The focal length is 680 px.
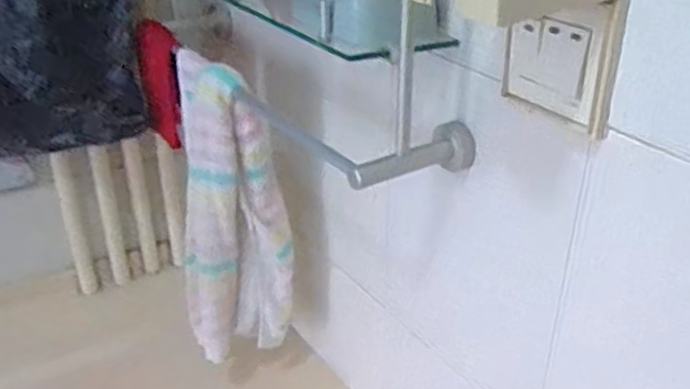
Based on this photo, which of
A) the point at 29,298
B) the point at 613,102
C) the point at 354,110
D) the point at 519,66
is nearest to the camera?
the point at 613,102

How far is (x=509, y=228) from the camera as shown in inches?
23.70

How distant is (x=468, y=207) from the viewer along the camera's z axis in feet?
2.102

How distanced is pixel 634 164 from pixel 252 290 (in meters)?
0.562

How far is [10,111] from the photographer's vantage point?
1.040 meters

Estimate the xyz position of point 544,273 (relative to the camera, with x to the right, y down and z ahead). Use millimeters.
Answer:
(172, 68, 568)

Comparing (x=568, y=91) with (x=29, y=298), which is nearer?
(x=568, y=91)

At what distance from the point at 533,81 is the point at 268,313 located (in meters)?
0.535

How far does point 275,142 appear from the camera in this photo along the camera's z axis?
833 mm

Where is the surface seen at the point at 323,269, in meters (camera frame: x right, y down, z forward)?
(-0.028, 0.106, 0.961)

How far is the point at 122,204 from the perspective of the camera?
1.203 m

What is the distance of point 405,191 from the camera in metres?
0.706

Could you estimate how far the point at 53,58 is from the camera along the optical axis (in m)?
0.992

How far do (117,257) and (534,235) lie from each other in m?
0.887

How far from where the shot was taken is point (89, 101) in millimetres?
1031

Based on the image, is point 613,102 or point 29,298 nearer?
point 613,102

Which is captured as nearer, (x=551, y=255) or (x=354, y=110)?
(x=551, y=255)

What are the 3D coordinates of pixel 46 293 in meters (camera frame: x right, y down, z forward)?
(-0.493, 0.168, 1.205)

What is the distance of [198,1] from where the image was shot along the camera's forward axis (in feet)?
3.357

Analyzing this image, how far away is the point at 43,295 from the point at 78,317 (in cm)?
7.4

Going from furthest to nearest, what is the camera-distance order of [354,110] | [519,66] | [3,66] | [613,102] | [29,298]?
[29,298], [3,66], [354,110], [519,66], [613,102]

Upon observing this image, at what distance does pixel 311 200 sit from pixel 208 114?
0.202 meters

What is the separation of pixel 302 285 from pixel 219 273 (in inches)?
6.97
